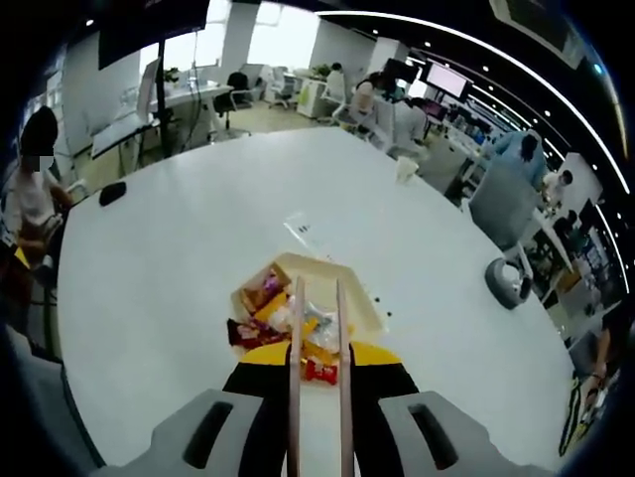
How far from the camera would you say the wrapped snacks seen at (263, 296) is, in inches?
The wrapped snacks seen at (263, 296) sits about 11.1 in away.
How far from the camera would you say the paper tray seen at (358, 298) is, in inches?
That's 12.6 in.
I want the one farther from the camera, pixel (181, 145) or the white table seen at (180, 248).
The more distant is pixel (181, 145).
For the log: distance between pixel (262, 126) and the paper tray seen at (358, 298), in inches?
Straight line: 121.6 in.
